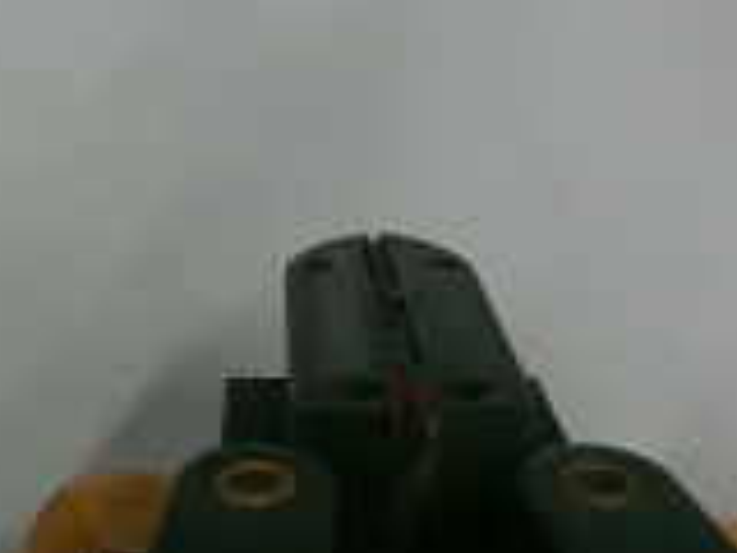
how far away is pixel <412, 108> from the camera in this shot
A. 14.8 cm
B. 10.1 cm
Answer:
A
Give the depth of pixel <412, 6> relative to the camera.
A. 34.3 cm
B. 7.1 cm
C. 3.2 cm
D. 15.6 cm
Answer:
D
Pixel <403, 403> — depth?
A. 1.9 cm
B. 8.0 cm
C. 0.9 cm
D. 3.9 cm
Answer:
B
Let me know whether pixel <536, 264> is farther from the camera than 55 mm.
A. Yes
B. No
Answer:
A
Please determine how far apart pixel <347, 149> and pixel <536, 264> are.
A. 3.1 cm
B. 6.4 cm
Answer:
A
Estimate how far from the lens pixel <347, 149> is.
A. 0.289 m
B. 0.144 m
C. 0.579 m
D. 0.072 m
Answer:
B
